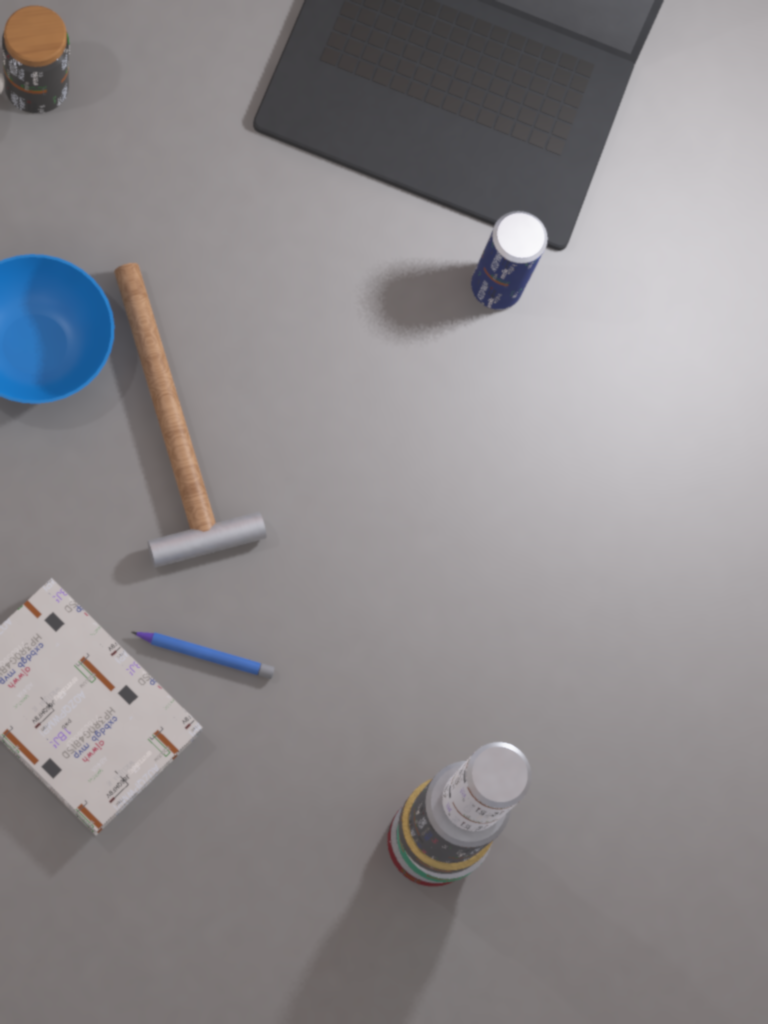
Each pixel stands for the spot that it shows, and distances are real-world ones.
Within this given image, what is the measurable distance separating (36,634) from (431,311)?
0.514m

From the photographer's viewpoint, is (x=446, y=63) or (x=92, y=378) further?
(x=446, y=63)

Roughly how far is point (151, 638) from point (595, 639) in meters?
0.429

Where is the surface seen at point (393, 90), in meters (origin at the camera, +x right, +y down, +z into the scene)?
(0.010, -0.429, 2.429)

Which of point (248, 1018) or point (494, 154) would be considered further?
point (494, 154)

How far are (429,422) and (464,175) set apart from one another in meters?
0.263

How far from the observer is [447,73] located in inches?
96.09

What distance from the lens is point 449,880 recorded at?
2.173 metres

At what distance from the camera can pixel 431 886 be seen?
2.216 meters

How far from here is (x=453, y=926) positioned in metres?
2.213

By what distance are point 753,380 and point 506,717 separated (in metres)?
0.436

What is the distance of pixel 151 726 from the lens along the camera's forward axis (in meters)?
2.201

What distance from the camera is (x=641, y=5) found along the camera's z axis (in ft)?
7.924

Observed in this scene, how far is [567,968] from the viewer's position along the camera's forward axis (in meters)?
2.216

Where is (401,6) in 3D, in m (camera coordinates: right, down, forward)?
(0.018, -0.521, 2.456)

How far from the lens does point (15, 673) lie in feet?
7.211
